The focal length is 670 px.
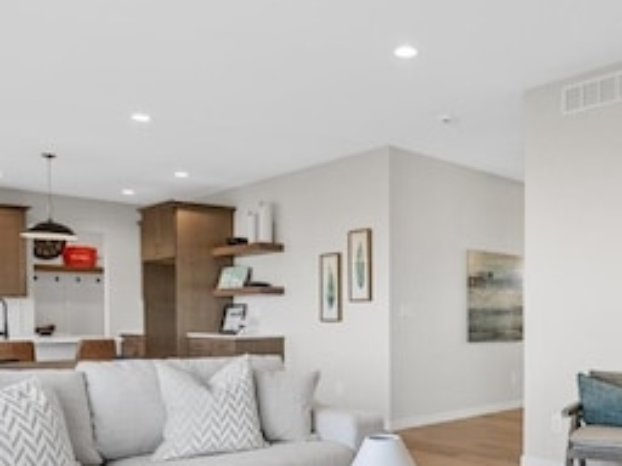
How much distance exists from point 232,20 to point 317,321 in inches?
149

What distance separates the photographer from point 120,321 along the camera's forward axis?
932cm

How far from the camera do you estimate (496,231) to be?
7.32 metres

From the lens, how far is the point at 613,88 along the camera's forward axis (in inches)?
164

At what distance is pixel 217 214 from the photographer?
864cm

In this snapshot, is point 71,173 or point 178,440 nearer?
point 178,440

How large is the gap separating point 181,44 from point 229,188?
14.2 ft

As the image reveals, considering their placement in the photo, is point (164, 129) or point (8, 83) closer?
point (8, 83)

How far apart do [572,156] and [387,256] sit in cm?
224

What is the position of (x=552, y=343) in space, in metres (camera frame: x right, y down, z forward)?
(1.66, 0.76, 4.34)

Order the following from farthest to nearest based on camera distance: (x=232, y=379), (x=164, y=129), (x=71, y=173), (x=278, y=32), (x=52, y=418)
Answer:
1. (x=71, y=173)
2. (x=164, y=129)
3. (x=278, y=32)
4. (x=232, y=379)
5. (x=52, y=418)

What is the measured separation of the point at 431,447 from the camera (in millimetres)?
5336

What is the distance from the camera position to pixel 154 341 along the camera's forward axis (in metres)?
9.03

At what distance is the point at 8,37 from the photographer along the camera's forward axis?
4235mm

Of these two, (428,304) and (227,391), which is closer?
(227,391)

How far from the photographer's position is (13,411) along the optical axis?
2.72 metres

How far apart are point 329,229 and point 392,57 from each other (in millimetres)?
2931

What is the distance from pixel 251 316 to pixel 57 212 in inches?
118

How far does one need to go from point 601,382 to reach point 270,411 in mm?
1935

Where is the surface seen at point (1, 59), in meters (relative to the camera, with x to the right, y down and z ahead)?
(-1.84, -1.02, 4.58)

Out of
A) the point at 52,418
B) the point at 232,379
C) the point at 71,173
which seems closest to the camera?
the point at 52,418

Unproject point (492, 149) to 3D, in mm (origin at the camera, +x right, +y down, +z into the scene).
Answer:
(1756, -783, 6357)

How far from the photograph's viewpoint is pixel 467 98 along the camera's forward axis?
494 cm
